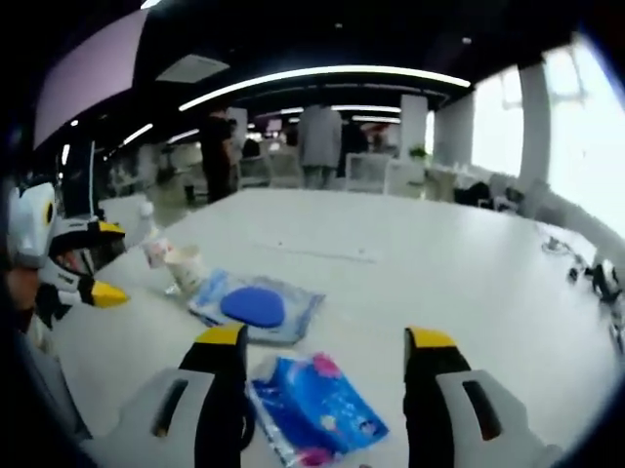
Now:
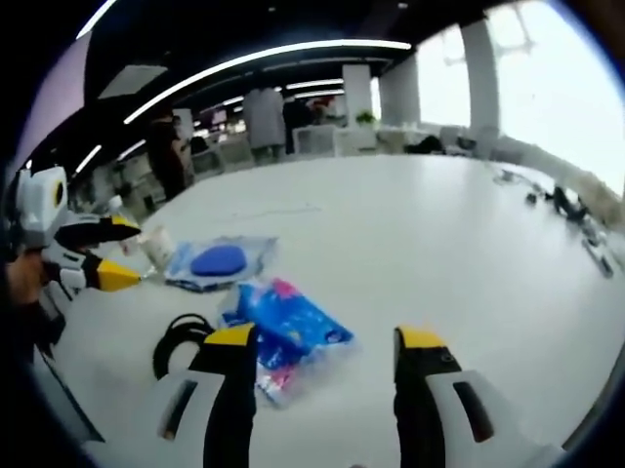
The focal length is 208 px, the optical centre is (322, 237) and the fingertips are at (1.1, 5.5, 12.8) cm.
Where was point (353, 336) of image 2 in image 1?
[388, 431]
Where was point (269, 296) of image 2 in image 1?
[308, 372]
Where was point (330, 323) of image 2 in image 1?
[367, 412]
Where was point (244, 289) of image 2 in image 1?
[283, 362]
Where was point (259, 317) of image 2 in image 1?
[295, 396]
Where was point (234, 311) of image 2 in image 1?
[268, 381]
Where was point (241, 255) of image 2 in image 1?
[281, 307]
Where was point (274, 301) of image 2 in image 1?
[313, 379]
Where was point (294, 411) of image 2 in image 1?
out of view
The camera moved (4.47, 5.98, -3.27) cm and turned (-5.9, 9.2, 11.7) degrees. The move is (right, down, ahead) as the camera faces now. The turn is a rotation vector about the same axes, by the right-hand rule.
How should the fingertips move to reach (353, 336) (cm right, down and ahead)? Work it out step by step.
In image 1: (388, 431)
Lens distortion: too large to triangulate
Estimated depth ≈ 18.6 cm
Right of the camera ≈ 3.0 cm
Down from the camera ≈ 9.8 cm
From the fingertips = (right, down, depth) − fingertips = (3.0, 9.8, 18.6) − (1.1, 5.5, 12.8) = (1.9, 4.3, 5.8) cm
Would closing now pinch that exact spot? no
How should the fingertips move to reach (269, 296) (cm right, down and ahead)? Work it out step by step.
In image 1: (308, 372)
Lens distortion: too large to triangulate
Estimated depth ≈ 23.3 cm
Right of the camera ≈ -6.3 cm
Down from the camera ≈ 7.0 cm
From the fingertips = (right, down, depth) − fingertips = (-6.3, 7.0, 23.3) − (1.1, 5.5, 12.8) = (-7.4, 1.5, 10.5) cm
Would closing now pinch that exact spot? no
